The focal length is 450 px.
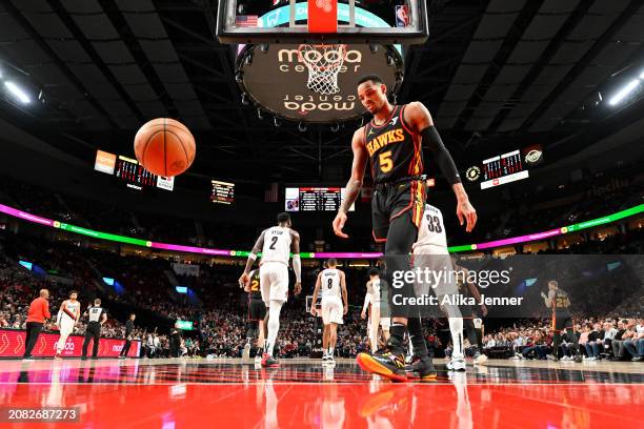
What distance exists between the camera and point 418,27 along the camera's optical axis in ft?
17.4

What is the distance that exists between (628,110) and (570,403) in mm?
19726

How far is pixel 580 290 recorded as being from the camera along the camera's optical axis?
806 inches

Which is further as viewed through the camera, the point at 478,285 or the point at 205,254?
the point at 205,254

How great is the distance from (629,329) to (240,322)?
19263 mm

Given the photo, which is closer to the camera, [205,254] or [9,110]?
[9,110]

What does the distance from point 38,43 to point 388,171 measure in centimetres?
1342

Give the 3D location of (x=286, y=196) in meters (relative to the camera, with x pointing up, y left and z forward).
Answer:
(0.97, 1.86, 23.91)

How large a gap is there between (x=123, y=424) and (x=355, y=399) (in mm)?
1088

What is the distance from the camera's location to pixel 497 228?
85.9 feet

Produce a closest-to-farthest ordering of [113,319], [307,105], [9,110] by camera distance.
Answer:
[307,105], [9,110], [113,319]

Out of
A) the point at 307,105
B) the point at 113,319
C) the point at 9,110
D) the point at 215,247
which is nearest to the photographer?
the point at 307,105

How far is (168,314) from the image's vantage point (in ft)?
81.0

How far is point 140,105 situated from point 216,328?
40.9ft

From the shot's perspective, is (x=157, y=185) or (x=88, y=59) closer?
(x=88, y=59)

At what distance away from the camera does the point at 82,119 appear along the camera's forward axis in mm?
18203

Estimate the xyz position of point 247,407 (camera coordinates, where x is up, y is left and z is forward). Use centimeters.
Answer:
(-75, 29, 176)

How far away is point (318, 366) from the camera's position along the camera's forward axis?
7.54 m

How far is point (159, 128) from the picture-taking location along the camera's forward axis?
5715 mm

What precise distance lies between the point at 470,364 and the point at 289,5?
633cm

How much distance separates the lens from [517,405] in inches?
73.2

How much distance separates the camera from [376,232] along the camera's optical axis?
141 inches

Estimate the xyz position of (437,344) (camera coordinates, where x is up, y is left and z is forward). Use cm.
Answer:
(-572, -507, 1992)
